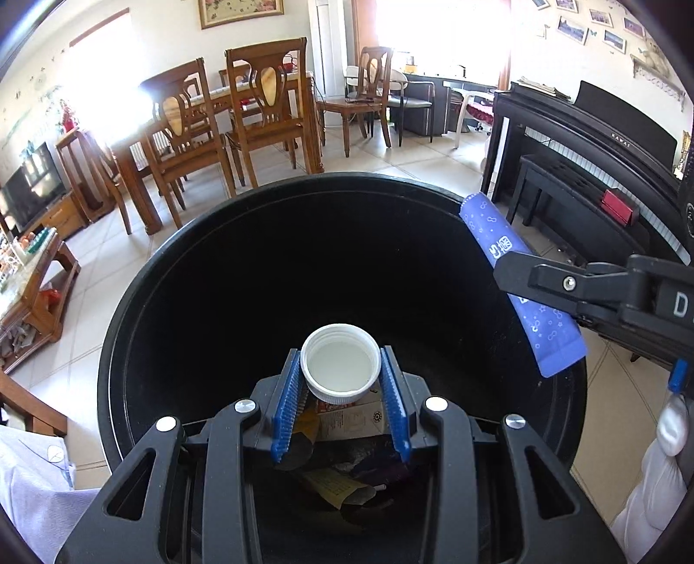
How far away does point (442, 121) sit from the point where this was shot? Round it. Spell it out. Two hundred thirty-three centimetres.
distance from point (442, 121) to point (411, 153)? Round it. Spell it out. Eighty-one centimetres.
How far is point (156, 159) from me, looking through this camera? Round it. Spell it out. One hundred seven centimetres.
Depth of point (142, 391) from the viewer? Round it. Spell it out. Eleven centimetres.
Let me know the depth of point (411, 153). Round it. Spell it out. Two hundred ten centimetres.
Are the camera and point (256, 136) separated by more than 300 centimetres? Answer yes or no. No.
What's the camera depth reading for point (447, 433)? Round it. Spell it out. Six centimetres.
